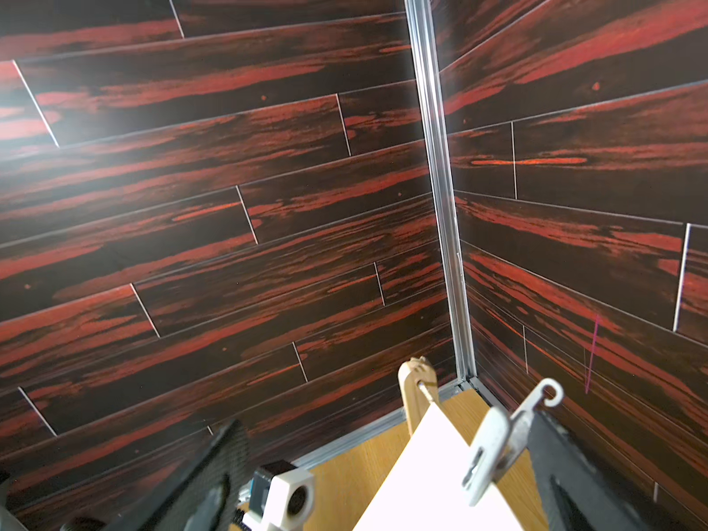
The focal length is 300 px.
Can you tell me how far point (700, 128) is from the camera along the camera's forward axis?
0.22m

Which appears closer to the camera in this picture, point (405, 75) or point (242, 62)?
point (242, 62)

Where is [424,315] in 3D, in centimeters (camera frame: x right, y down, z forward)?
(19.4, 12.6, 78.9)

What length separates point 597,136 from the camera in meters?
0.31

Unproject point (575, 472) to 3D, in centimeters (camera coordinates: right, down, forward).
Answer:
(5.3, 4.6, 6.6)

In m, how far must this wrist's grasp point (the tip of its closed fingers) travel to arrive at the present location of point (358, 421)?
0.82

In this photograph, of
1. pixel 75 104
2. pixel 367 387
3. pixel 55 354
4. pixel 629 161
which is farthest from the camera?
pixel 367 387

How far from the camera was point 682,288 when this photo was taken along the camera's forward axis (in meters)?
0.27

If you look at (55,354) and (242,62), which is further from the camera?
(55,354)

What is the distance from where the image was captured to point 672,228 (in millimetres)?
261

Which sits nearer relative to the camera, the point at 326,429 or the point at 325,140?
the point at 325,140

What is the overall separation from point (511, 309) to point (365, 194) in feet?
1.25

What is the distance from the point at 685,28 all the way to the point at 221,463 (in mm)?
410

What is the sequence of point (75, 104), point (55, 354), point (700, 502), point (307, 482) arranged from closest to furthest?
1. point (307, 482)
2. point (700, 502)
3. point (75, 104)
4. point (55, 354)

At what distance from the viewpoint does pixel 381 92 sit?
2.023 feet

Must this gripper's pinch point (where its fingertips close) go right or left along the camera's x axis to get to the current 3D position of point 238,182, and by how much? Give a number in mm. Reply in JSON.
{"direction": "left", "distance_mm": 231}

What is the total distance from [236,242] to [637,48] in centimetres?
64.5

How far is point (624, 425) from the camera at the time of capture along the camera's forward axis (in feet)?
1.25

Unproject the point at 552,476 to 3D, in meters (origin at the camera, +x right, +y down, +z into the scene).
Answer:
(0.053, 0.053, 0.075)

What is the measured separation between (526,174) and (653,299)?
0.22 m

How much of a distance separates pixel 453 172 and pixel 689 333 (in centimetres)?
46.8

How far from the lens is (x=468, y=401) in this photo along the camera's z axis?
75.3 cm

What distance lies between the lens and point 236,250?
2.086 feet

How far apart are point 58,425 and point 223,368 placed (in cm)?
30.4

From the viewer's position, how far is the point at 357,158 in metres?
0.64

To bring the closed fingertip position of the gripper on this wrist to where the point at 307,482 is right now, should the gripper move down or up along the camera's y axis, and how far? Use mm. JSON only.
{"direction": "down", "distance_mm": 119}

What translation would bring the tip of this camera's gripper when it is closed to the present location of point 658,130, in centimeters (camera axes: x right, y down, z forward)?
(27.9, -16.9, 15.7)
